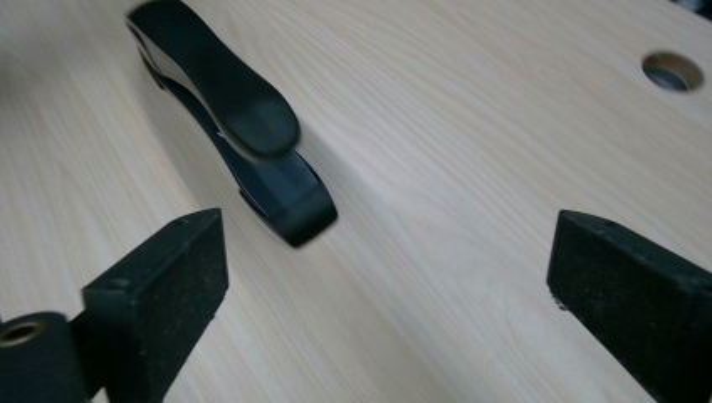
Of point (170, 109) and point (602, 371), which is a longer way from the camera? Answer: Point (170, 109).
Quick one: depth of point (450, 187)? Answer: ~27 cm.
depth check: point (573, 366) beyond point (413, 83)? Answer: Nope.
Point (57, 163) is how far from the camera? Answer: ~28 cm.
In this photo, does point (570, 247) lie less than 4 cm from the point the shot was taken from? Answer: Nope.
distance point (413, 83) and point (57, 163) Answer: ~29 cm.
